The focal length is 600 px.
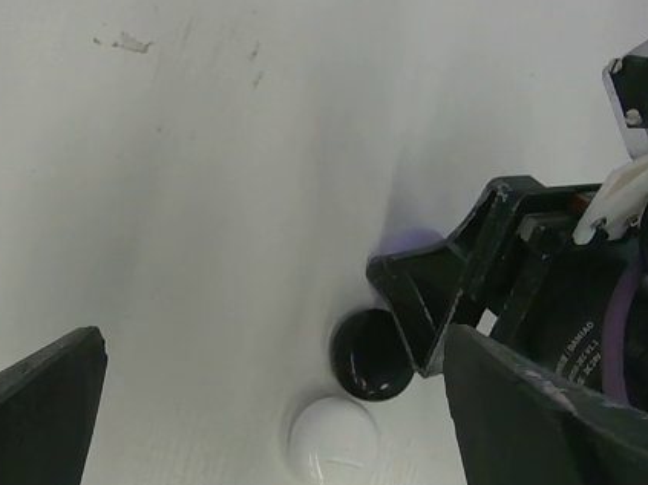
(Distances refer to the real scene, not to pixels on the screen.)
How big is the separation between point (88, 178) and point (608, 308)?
0.223 meters

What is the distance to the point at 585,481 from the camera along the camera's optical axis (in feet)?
0.276

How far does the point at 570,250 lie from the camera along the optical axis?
22.5cm

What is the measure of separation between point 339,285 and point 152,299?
0.336 feet

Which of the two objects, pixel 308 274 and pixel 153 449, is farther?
pixel 308 274

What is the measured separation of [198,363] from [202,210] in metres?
0.075

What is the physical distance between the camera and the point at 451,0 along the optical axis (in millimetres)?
401

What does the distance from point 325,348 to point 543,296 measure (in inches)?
4.83

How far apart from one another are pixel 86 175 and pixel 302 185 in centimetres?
11.2

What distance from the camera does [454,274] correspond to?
10.56 inches

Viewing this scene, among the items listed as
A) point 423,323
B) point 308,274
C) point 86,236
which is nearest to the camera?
point 86,236

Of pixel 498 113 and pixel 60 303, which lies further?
pixel 498 113

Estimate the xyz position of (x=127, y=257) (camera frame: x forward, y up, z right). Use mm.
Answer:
(273, -7, -92)

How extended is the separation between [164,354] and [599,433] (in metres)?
0.222

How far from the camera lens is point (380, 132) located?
35.6cm

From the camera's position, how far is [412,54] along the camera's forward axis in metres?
0.378

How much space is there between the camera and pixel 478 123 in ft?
1.302

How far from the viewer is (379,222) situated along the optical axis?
1.135 ft

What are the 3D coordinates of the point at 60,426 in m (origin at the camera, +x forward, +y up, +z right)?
(0.113, -0.036, -0.052)

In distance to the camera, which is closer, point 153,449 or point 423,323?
point 153,449

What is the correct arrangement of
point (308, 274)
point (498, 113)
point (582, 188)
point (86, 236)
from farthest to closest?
point (498, 113)
point (308, 274)
point (86, 236)
point (582, 188)

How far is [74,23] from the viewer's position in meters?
0.277

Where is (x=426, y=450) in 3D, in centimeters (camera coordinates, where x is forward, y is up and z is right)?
(33.9, -11.8, 5.8)
